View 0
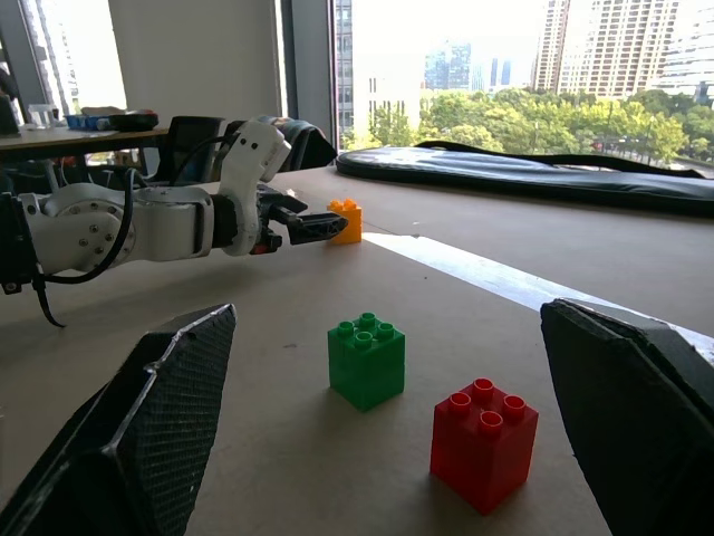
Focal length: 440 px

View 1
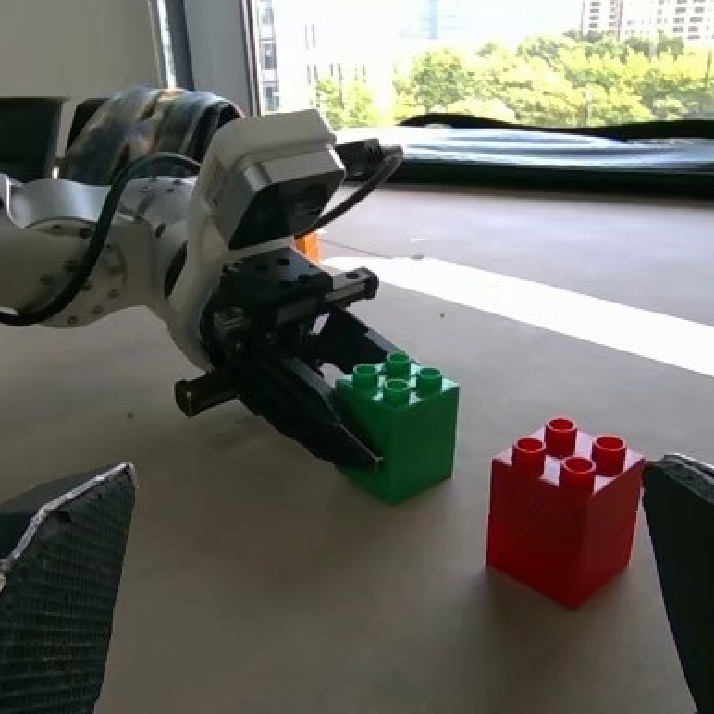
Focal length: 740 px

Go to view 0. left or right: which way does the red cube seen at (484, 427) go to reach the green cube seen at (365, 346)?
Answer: left
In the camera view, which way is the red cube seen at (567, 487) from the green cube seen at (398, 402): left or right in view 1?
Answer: right
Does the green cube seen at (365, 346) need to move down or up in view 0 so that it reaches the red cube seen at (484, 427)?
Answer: down
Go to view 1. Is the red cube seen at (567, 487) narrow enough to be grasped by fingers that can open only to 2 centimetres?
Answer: no
